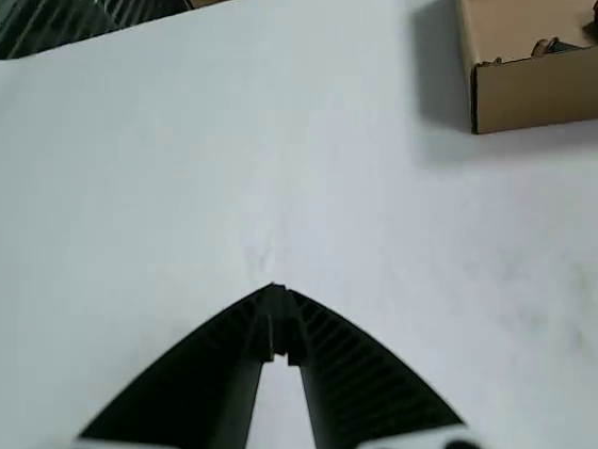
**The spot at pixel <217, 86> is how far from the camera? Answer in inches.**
About 15.4 in.

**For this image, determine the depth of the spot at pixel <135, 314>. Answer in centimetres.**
Approximately 27.9 cm.

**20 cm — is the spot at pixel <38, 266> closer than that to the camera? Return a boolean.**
false

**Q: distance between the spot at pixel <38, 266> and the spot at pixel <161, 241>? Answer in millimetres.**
That's roughly 91 mm.

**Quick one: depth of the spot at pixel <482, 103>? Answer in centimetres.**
Roughly 25.9 cm.

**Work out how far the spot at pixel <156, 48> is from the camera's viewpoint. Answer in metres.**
Looks like 0.455 m.

